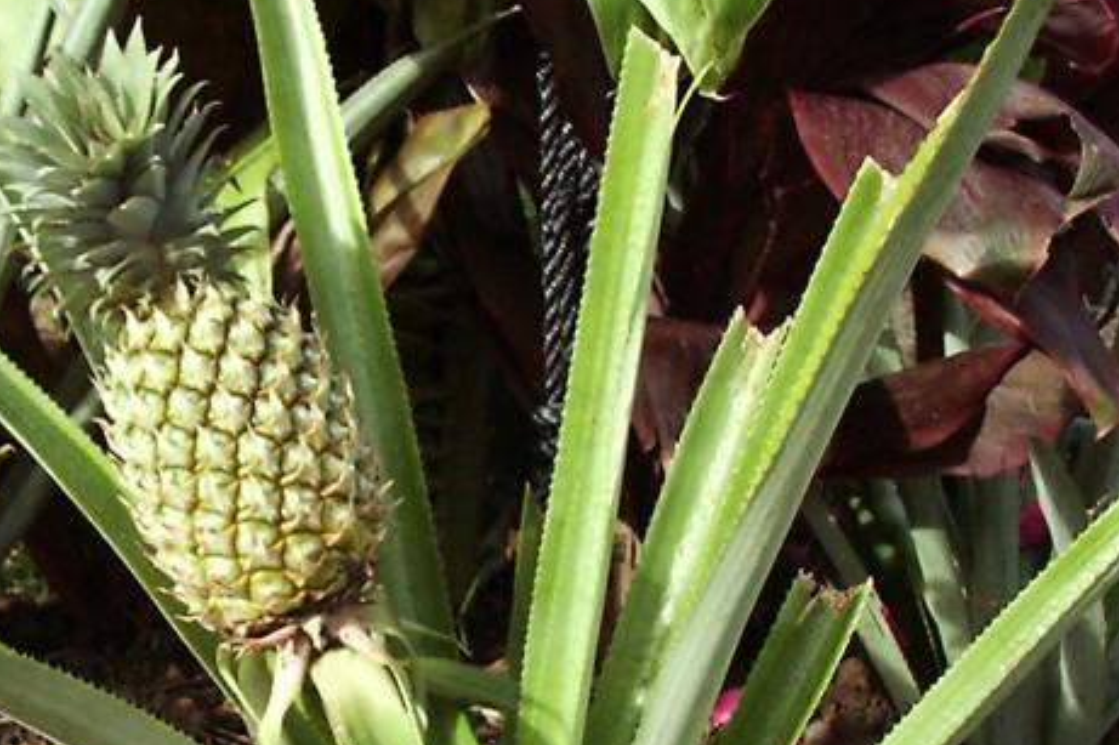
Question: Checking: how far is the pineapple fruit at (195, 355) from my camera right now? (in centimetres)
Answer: About 76 centimetres

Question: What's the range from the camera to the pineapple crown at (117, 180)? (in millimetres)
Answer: About 810 millimetres

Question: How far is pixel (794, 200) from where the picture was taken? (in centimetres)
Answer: About 109 centimetres

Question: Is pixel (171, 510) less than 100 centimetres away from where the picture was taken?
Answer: Yep

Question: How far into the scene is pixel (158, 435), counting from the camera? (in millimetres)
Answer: About 766 millimetres

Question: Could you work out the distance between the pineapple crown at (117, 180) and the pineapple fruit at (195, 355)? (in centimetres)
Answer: About 10 centimetres

